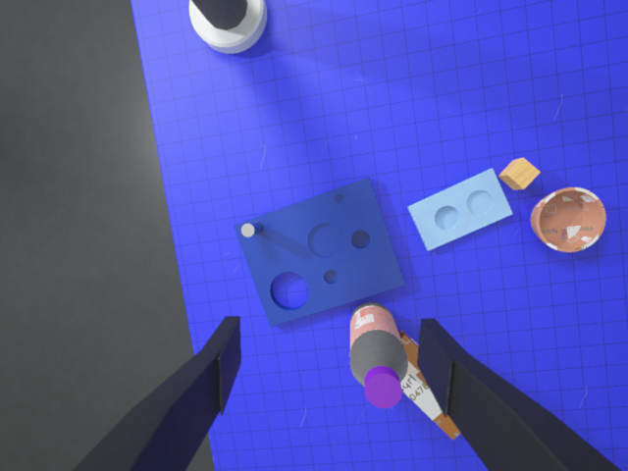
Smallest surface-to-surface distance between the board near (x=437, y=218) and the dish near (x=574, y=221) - 0.8 inches
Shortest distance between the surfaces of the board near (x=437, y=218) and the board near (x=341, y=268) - 1.3 inches
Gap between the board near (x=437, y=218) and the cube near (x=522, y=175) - 0.2 inches
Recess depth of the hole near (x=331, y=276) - 0.3 inches
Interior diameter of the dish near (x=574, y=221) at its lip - 2.5 inches
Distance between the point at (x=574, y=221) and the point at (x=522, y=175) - 3.5 inches
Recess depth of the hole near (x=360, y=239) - 0.4 inches
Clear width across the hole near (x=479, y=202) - 1.1 inches
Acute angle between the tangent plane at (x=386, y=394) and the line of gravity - 90°
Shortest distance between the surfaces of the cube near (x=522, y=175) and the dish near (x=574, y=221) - 0.9 inches
